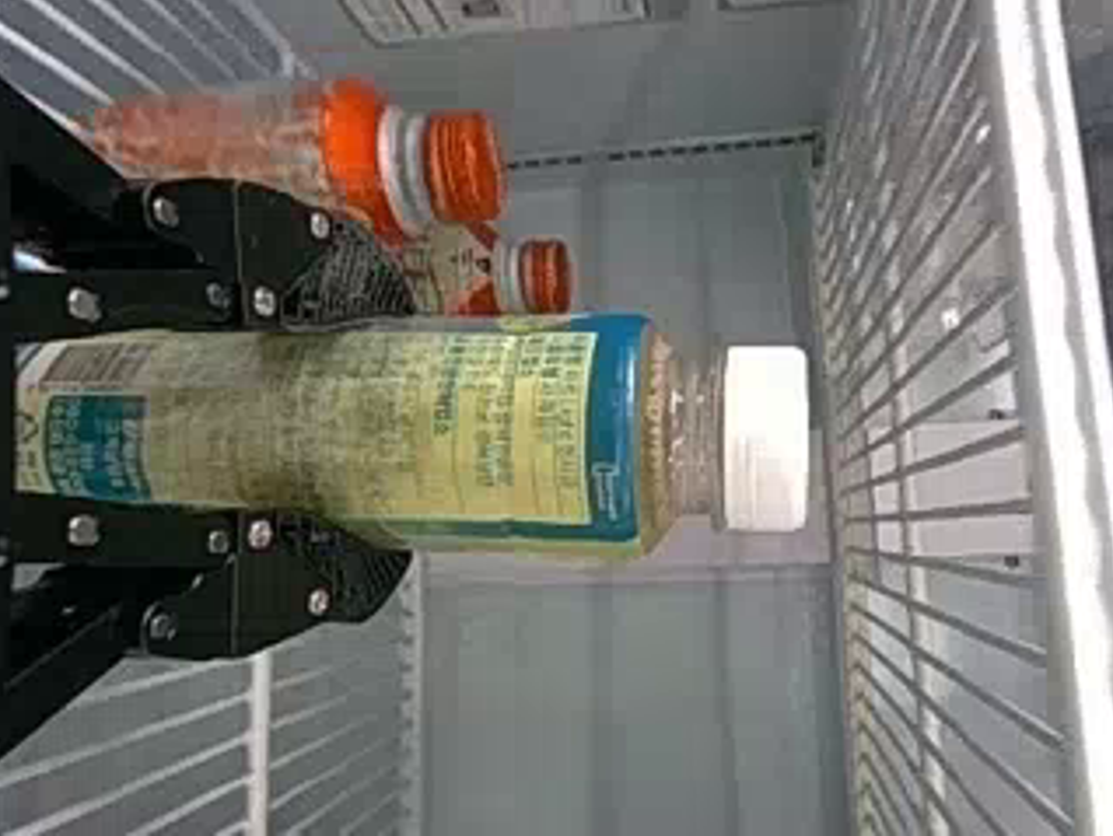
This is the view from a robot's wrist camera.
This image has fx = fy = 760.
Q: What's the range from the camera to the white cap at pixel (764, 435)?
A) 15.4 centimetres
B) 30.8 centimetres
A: A) 15.4 centimetres
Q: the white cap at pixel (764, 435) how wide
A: 1.8 centimetres
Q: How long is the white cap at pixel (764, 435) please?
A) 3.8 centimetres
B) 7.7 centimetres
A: A) 3.8 centimetres
